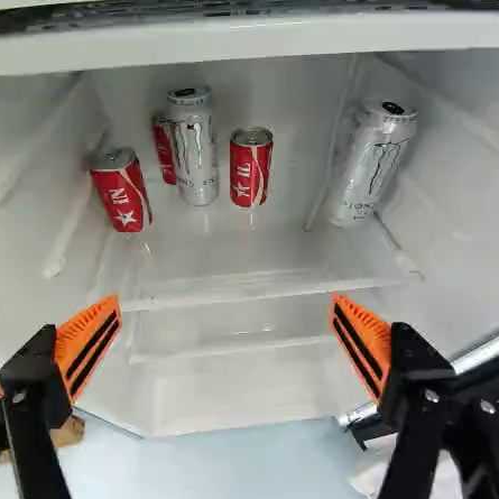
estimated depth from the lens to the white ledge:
5.4in
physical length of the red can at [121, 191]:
4.3in
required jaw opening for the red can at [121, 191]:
2.2in
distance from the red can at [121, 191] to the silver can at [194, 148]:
4.1in
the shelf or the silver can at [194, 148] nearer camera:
the silver can
